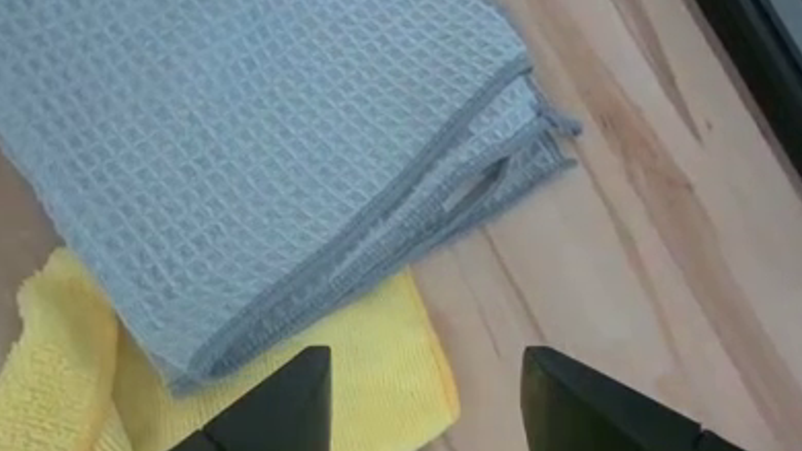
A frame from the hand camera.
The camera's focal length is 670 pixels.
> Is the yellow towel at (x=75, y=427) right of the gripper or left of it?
left
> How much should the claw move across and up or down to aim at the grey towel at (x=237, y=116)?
left: 6.2 centimeters / up: 1.4 centimeters
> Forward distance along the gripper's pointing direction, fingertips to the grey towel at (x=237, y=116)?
about 17.0 centimeters
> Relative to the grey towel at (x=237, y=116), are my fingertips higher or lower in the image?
lower
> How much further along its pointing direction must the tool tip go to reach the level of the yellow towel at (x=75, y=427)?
about 7.4 centimeters
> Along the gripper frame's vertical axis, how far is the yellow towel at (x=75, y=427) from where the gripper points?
down: 6.4 centimeters
